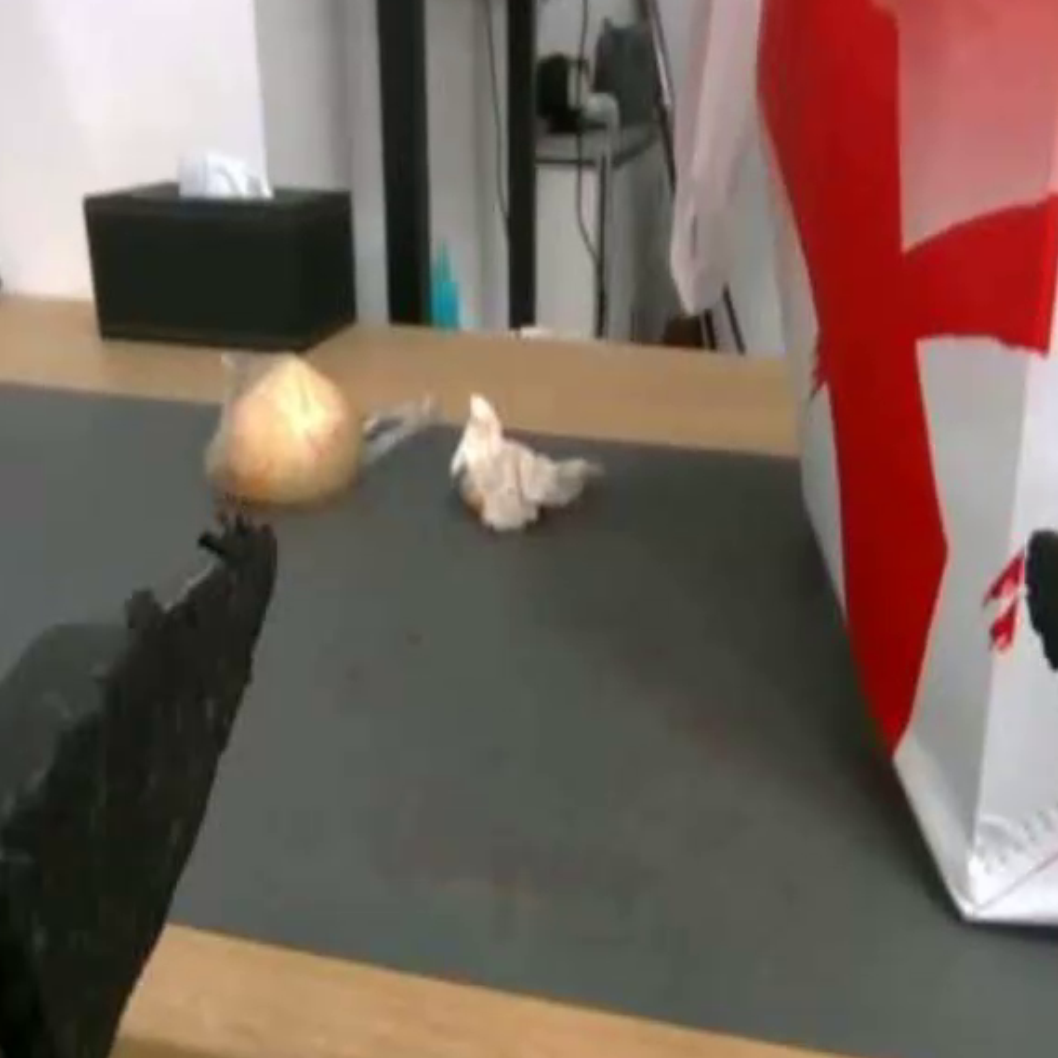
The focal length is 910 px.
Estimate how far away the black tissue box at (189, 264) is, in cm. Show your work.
Actual span ≈ 22.7 cm
Edge pixels: (90, 259), (354, 273)
Span in pixels = √((354 − 90)² + (273 − 259)²) = 264 px
Distance = focal length × actual span ÷ span in pixels = 910 × 22.7 ÷ 264 = 78.2 cm
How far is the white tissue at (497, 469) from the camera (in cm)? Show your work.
Actual span ≈ 6.4 cm
Edge pixels: (458, 446), (562, 507)
Span in pixels = √((562 − 458)² + (507 − 446)²) = 121 px
Distance = focal length × actual span ÷ span in pixels = 910 × 6.4 ÷ 121 = 48.1 cm
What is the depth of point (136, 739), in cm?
9.0
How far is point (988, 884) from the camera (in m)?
0.278
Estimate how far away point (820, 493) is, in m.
0.344
